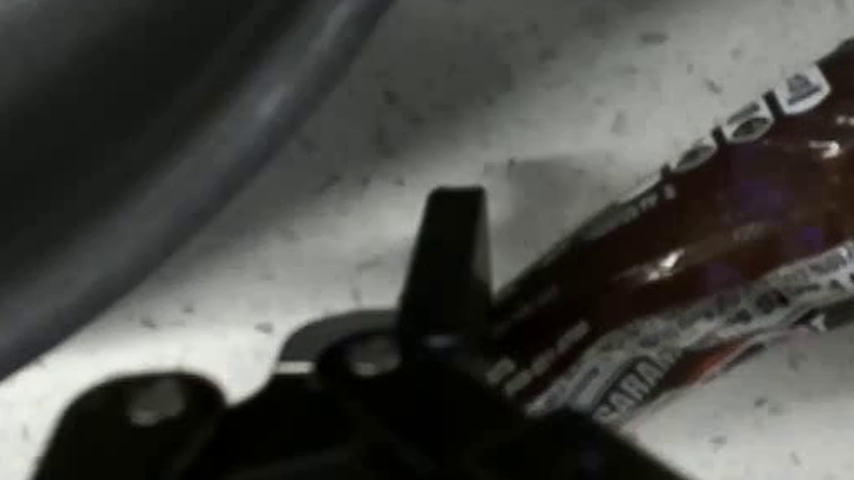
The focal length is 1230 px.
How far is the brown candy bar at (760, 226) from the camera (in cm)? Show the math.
Actual size ≈ 3.0 cm
Edge pixels: (718, 125), (803, 330)
Apparent size = √((803 − 718)² + (330 − 125)²) = 222 px
Depth = focal length × actual size ÷ apparent size = 1230 × 3.0 ÷ 222 = 16.6 cm
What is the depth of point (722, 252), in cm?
15.9
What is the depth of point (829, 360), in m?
0.196
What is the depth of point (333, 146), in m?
0.179
